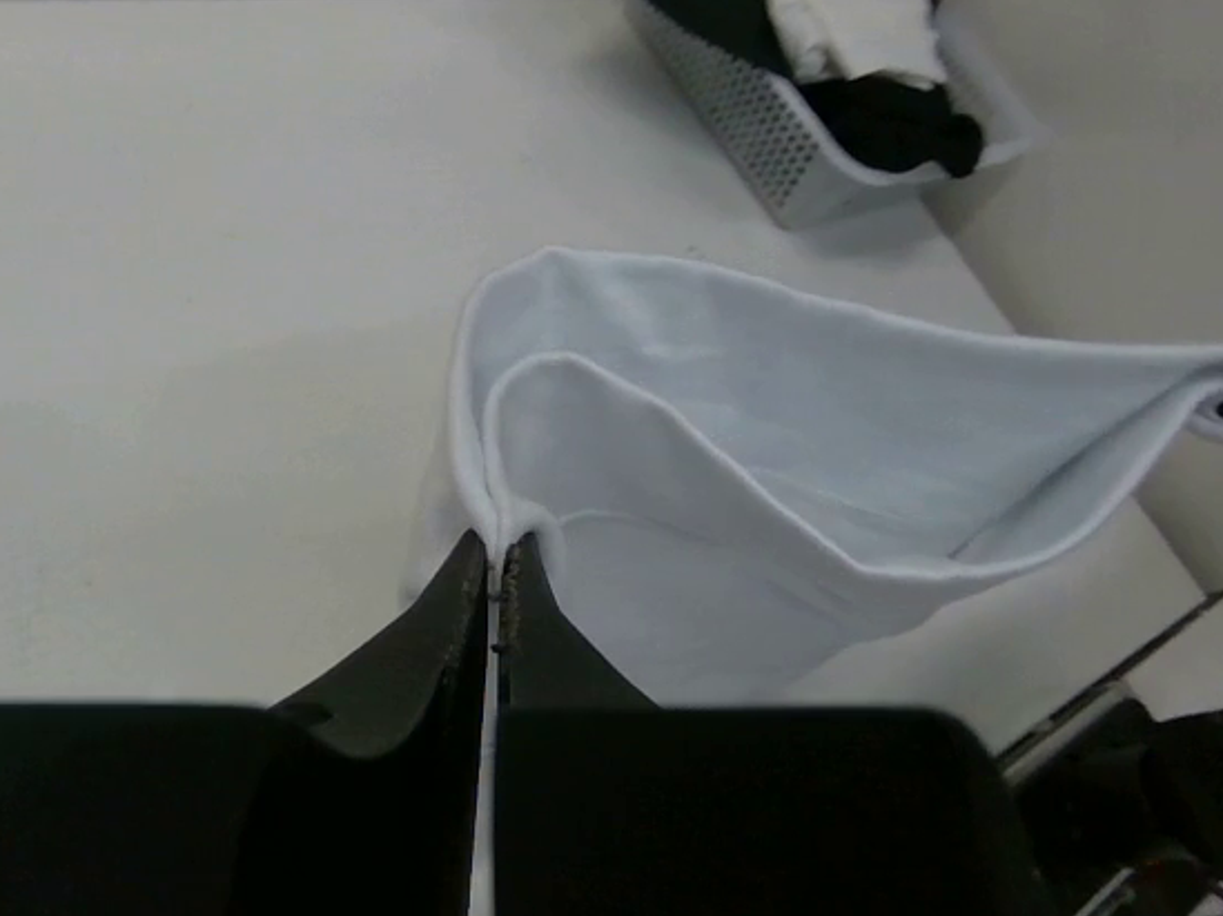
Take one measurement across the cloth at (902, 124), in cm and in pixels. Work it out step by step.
True size ≈ 12.7 cm
Opposite edges: (818, 117), (980, 132)
Apparent size = √((980 - 818)² + (132 - 117)²) = 163 px
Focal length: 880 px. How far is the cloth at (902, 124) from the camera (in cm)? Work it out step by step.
Depth = focal length · true size / apparent size = 880 · 12.7 / 163 = 68.6 cm
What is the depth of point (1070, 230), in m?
0.747
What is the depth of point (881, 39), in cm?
70.0
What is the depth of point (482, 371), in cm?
18.8
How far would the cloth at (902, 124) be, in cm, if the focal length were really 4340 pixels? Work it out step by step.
Depth = focal length · true size / apparent size = 4340 · 12.7 / 163 = 338.1 cm
